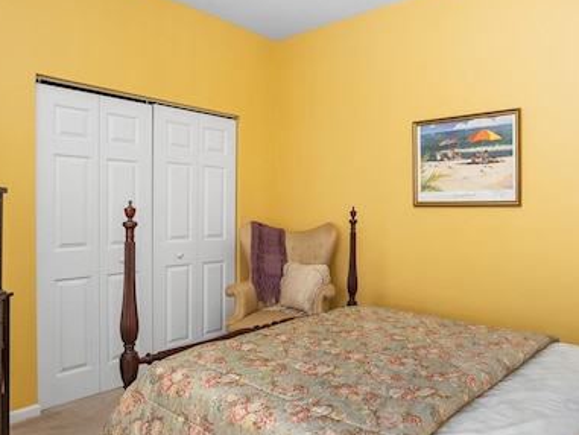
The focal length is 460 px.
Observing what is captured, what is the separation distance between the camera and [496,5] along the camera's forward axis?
2.96m

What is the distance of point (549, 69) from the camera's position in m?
2.73

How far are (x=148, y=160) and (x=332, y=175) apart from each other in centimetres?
148

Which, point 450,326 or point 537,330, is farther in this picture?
point 537,330

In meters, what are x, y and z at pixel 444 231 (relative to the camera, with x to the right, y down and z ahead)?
(1.14, 0.11, 3.26)

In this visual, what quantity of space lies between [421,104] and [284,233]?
1568mm

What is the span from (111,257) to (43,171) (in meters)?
0.73

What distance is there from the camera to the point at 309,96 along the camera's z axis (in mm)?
4168

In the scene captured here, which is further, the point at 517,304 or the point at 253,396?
the point at 517,304

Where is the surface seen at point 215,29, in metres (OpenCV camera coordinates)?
(-0.61, -1.59, 3.98)

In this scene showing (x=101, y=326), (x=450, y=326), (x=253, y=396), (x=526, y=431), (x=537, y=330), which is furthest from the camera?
(x=101, y=326)

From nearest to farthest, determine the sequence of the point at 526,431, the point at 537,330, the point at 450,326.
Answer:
the point at 526,431, the point at 450,326, the point at 537,330

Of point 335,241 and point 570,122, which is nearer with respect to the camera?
point 570,122

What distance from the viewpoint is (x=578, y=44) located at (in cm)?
261

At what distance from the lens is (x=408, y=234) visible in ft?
11.4

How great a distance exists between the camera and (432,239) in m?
3.33

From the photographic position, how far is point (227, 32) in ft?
13.4

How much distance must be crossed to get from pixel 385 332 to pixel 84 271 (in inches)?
84.9

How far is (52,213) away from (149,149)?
82cm

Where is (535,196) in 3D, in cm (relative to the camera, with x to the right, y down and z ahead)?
(159, -13, 280)

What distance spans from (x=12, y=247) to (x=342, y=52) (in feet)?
9.15

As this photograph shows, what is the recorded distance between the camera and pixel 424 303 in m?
3.37

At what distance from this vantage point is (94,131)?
133 inches
